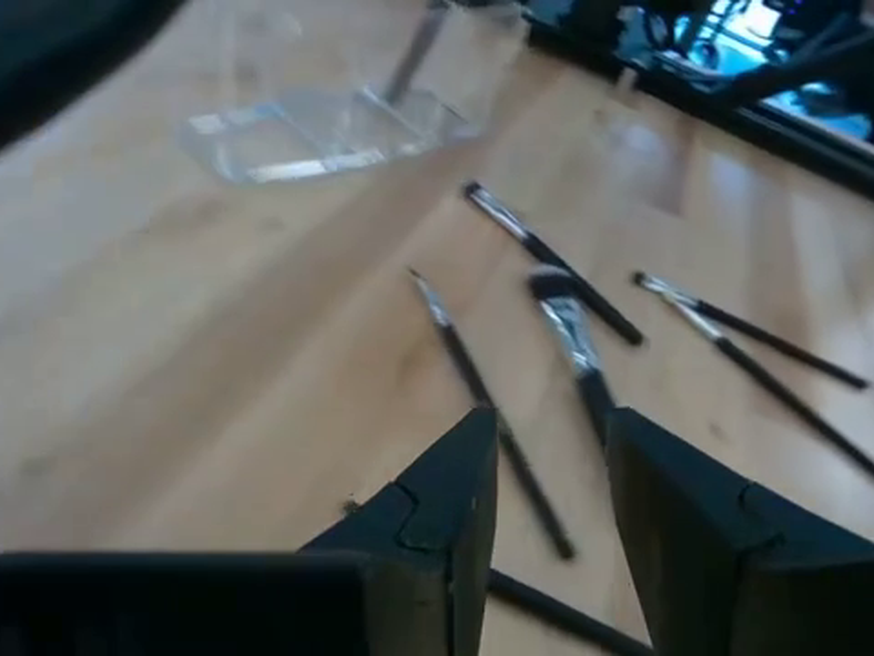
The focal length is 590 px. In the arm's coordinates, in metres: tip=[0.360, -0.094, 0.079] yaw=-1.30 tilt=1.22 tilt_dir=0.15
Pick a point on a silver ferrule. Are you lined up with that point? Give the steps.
Silver ferrule: pixel (561, 308)
Spot straight below the gripper: (437, 636)
Offset right in the image ≈ 0.044 m
Offset up in the image ≈ 0.153 m
Image right, in the arm's axes = (cos(yaw), sin(yaw)) = (cos(-1.30), sin(-1.30)) = (0.267, -0.964)
Image up, in the arm's axes = (-sin(yaw), cos(yaw)) = (0.964, 0.267)
Move = offset right * image right + offset up * image up = 0.044 * (0.267, -0.964) + 0.153 * (0.964, 0.267) = (0.159, -0.002) m
Goal = tip + move = (0.360, -0.094) + (0.159, -0.002) = (0.519, -0.096) m
Distance to move = sqrt(0.159^2 + (-0.002)^2) = 0.159 m
Lined up (within 0.02 m)? 0.159 >= 0.02, so no
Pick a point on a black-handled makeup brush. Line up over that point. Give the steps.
Black-handled makeup brush: pixel (476, 192)
Spot straight below the gripper: (437, 636)
Offset right in the image ≈ -0.003 m
Offset up in the image ≈ 0.240 m
Image right, in the arm's axes = (cos(yaw), sin(yaw)) = (cos(-1.30), sin(-1.30)) = (0.267, -0.964)
Image up, in the arm's axes = (-sin(yaw), cos(yaw)) = (0.964, 0.267)
Move = offset right * image right + offset up * image up = -0.003 * (0.267, -0.964) + 0.240 * (0.964, 0.267) = (0.231, 0.067) m
Goal = tip + move = (0.360, -0.094) + (0.231, 0.067) = (0.591, -0.027) m
Distance to move = sqrt(0.231^2 + 0.067^2) = 0.241 m
Lined up already (within 0.02 m)? 0.241 >= 0.02, so no
